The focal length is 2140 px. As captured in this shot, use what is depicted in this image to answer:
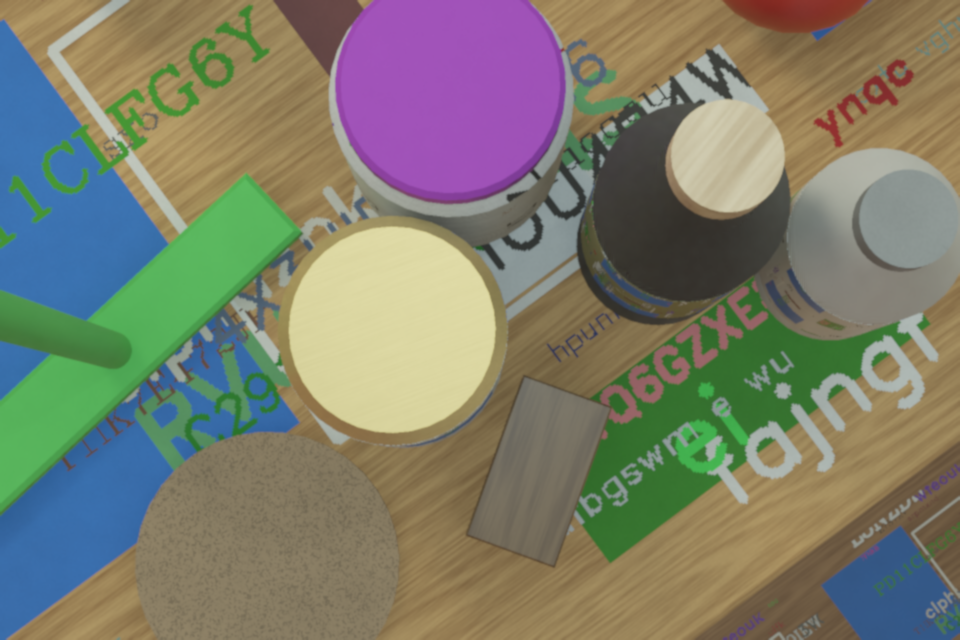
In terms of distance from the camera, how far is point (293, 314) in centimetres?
68.4

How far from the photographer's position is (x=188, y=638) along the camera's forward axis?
78.3 centimetres

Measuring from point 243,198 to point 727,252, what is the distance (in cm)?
22.4

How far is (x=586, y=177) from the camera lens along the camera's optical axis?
798mm

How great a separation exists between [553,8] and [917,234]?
209 mm

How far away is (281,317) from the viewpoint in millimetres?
687

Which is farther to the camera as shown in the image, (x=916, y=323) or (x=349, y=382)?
(x=916, y=323)

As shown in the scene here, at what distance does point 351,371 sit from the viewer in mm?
683

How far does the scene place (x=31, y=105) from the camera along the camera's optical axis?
80.0cm

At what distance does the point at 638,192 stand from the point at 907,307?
111mm

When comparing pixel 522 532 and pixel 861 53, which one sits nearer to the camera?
pixel 522 532

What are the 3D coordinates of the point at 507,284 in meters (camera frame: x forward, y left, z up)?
(0.795, -0.010, 0.013)

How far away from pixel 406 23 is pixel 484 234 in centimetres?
10.7

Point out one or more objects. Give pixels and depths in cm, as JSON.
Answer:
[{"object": "can", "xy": [393, 332], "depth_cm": 68.4}]

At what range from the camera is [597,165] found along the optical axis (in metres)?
0.798

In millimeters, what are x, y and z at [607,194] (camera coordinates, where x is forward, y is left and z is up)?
(650, -39, 38)

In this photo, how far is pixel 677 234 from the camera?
0.621m

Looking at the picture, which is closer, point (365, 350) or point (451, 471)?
point (365, 350)
